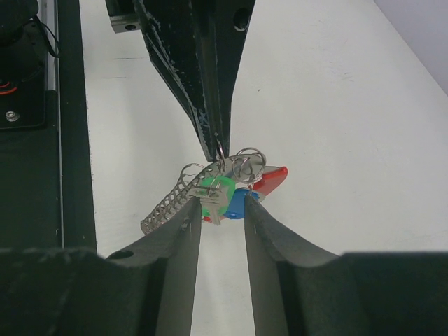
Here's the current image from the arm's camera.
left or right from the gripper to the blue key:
right
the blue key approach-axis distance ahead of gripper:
1 inch
